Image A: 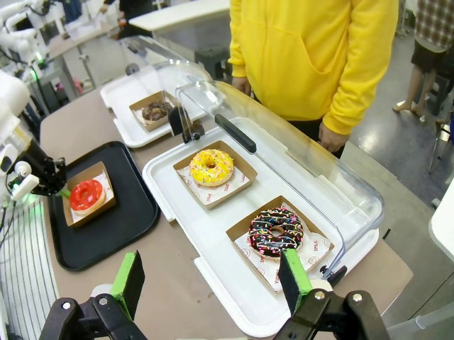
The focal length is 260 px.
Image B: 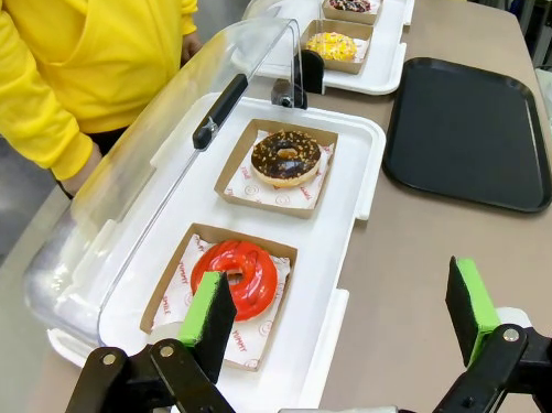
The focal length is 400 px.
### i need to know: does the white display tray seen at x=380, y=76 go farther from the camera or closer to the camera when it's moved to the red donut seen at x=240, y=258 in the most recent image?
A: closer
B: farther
A

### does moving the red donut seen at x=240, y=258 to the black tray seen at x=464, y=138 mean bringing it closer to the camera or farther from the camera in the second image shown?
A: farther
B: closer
A

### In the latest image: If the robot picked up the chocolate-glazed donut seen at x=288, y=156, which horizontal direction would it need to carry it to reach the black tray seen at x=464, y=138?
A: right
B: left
A

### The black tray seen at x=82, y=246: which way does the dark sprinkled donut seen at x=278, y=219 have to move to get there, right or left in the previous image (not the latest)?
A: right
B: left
B

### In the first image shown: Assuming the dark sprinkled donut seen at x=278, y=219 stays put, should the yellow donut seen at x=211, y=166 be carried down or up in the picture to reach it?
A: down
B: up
A

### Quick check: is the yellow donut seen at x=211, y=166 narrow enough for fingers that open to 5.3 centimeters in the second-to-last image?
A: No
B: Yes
A

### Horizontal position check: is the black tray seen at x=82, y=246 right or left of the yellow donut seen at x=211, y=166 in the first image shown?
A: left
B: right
A

